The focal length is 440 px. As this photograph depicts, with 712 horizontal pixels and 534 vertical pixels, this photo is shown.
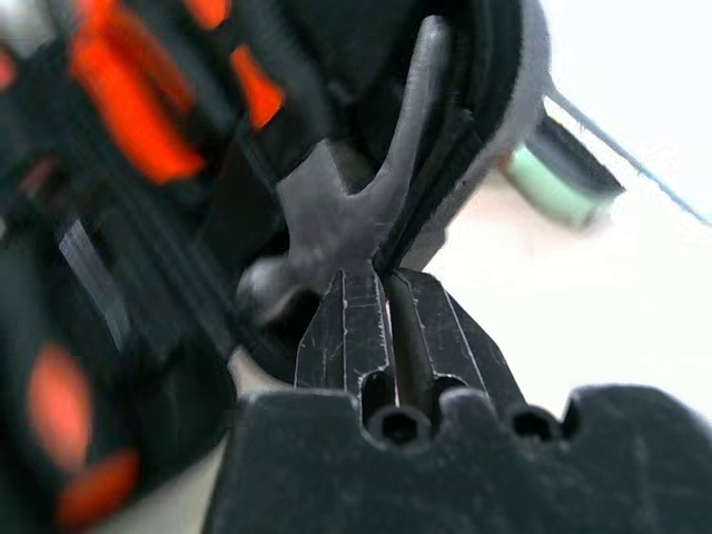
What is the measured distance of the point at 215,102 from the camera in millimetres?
171

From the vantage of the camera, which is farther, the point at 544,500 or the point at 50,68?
the point at 50,68

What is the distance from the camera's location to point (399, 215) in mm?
109

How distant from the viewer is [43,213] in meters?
0.173

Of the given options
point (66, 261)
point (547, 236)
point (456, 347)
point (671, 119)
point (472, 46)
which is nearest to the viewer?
point (456, 347)

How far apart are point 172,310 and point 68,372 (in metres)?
0.043

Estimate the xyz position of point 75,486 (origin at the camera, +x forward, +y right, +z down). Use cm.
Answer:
(12.1, -7.6, 6.1)

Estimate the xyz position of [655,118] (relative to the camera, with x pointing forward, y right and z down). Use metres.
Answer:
(0.675, 0.470, -0.226)

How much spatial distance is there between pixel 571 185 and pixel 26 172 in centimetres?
43.8

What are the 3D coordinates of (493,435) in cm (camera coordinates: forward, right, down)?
(5.4, 1.8, 2.1)

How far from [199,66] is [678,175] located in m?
0.760

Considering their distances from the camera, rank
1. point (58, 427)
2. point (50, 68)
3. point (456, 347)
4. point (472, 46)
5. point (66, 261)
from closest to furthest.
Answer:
point (456, 347) → point (472, 46) → point (58, 427) → point (66, 261) → point (50, 68)

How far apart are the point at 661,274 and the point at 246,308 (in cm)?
50.7

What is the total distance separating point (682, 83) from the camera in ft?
2.118

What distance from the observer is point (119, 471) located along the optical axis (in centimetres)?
12.7

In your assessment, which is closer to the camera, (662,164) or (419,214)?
(419,214)

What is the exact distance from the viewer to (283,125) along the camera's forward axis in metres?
0.145

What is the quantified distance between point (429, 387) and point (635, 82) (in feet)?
2.640

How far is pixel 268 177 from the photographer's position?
15.2cm

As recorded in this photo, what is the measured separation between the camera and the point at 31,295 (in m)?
0.147

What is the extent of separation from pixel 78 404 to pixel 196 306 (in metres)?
0.054

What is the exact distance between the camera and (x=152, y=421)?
0.140 m
